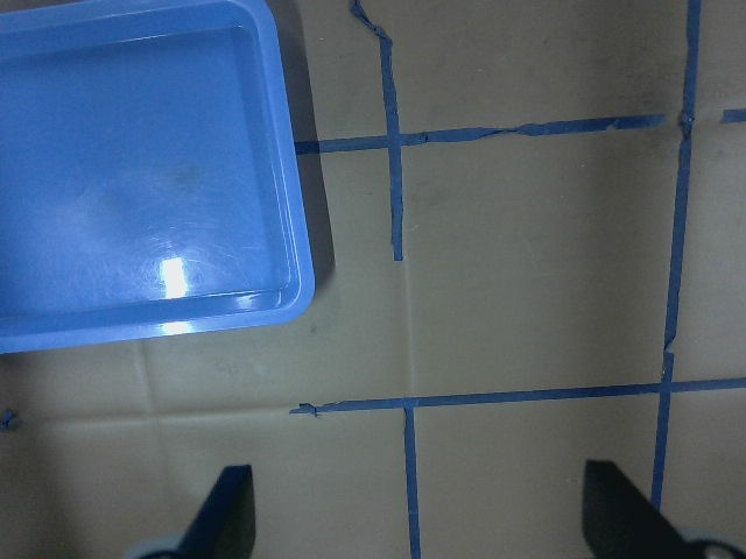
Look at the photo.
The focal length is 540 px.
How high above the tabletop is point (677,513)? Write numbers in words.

Zero centimetres.

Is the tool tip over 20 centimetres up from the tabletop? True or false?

True.

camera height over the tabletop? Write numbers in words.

Forty-six centimetres.

